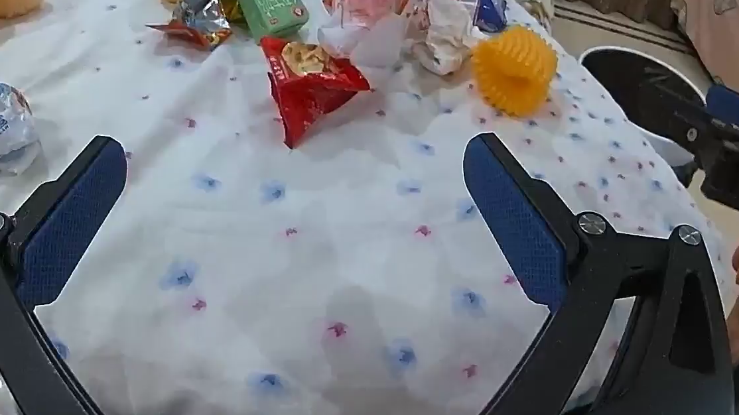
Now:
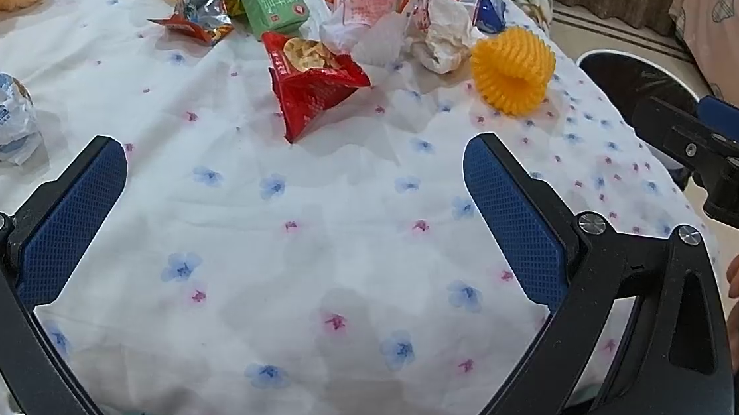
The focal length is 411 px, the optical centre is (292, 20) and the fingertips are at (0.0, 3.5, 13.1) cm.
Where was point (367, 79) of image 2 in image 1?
[367, 83]
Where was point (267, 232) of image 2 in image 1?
[267, 238]
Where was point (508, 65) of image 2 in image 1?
[510, 65]
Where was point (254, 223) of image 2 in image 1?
[254, 230]
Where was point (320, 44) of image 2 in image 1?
[319, 48]
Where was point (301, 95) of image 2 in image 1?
[300, 100]
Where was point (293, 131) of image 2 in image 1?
[292, 136]
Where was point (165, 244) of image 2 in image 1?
[164, 251]
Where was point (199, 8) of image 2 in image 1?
[197, 13]
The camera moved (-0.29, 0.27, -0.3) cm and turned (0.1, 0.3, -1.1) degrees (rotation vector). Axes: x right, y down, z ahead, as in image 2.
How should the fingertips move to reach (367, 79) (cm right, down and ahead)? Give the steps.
Same point in image 1: (367, 83)
Lens distortion: small
Corrected for the turn = (367, 83) rotated by (-0.1, -0.3, 1.1) degrees = (364, 85)
Shift in y = 85 − 79 = 6 px, too small to triangulate
Estimated depth ≈ 26.0 cm
Right of the camera ≈ 4.9 cm
Down from the camera ≈ 3.8 cm
Offset = (right, down, depth) − fingertips = (4.9, 3.8, 26.0) − (0.0, 3.5, 13.1) = (4.9, 0.3, 12.9) cm
Between the fingers? no
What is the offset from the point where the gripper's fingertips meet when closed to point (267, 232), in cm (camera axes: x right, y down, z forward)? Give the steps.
Same point in image 1: (267, 238)
Lens distortion: too large to triangulate
Estimated depth ≈ 18.5 cm
Right of the camera ≈ -1.3 cm
Down from the camera ≈ 10.6 cm
Offset = (right, down, depth) − fingertips = (-1.3, 10.6, 18.5) − (0.0, 3.5, 13.1) = (-1.3, 7.1, 5.4) cm
Between the fingers? no
